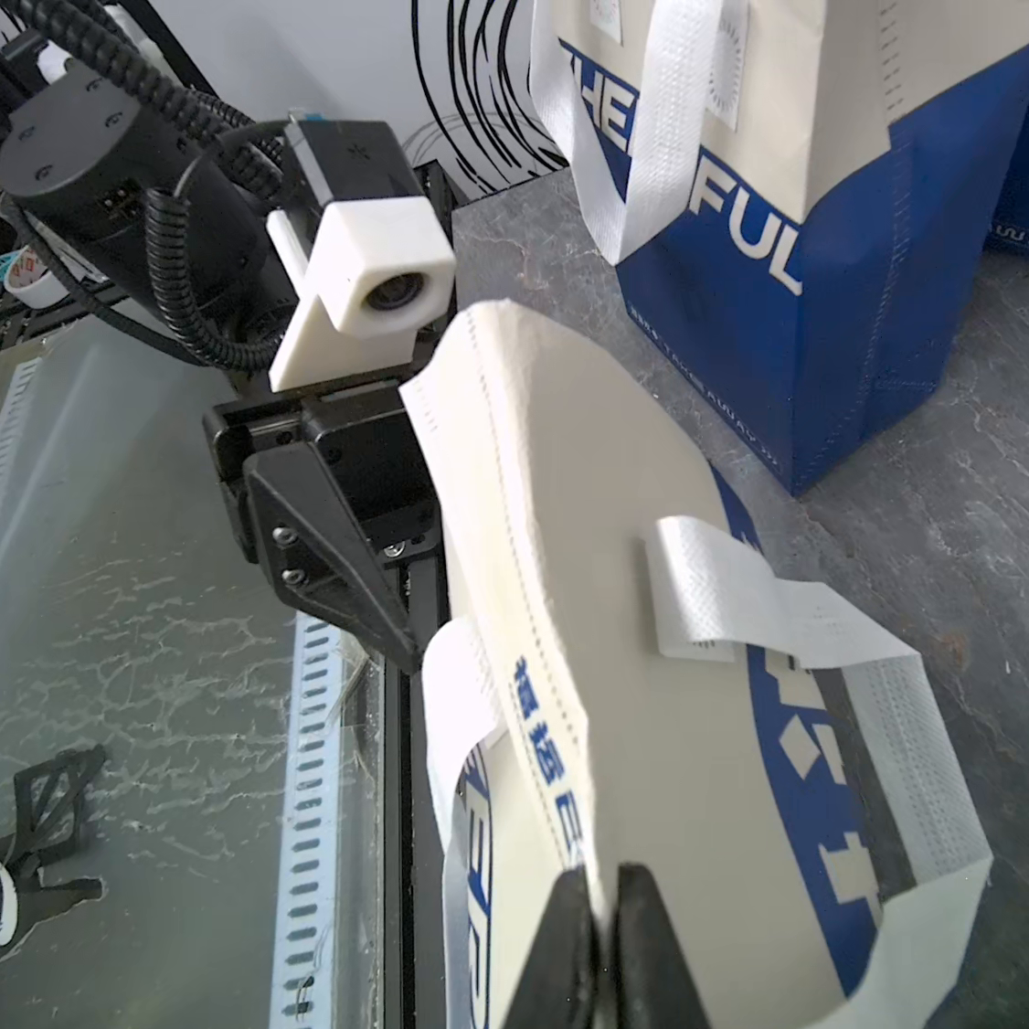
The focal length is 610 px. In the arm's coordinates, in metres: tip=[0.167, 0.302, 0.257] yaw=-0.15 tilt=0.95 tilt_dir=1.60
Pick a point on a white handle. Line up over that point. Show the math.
White handle: at (666, 36)
Going straight down, the gripper lands at: (608, 895)
Error right in the picture ≈ 0.018 m
Error up in the picture ≈ 0.234 m
Picture right, in the arm's axes = (cos(yaw), sin(yaw)) = (cos(-0.15), sin(-0.15)) = (0.989, -0.149)
Picture up, in the arm's axes = (-sin(yaw), cos(yaw)) = (0.149, 0.989)
Move = error right × picture right + error up × picture up = 0.018 × (0.989, -0.149) + 0.234 × (0.149, 0.989) = (0.053, 0.229) m
Goal = tip + move = (0.167, 0.302) + (0.053, 0.229) = (0.220, 0.531) m
Distance to move = √(0.053² + 0.229²) = 0.235 m
Lined up to begin with (within 0.02 m)? 0.235 ≥ 0.02, so no
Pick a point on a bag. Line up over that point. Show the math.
Bag: at (782, 143)
Going straight down, the gripper lands at: (608, 895)
Error right in the picture ≈ 0.052 m
Error up in the picture ≈ 0.206 m
Picture right, in the arm's axes = (cos(yaw), sin(yaw)) = (cos(-0.15), sin(-0.15)) = (0.989, -0.149)
Picture up, in the arm's axes = (-sin(yaw), cos(yaw)) = (0.149, 0.989)
Move = error right × picture right + error up × picture up = 0.052 × (0.989, -0.149) + 0.206 × (0.149, 0.989) = (0.082, 0.196) m
Goal = tip + move = (0.167, 0.302) + (0.082, 0.196) = (0.249, 0.498) m
Distance to move = √(0.082² + 0.196²) = 0.212 m
Lined up to begin with (within 0.02 m)? 0.212 ≥ 0.02, so no
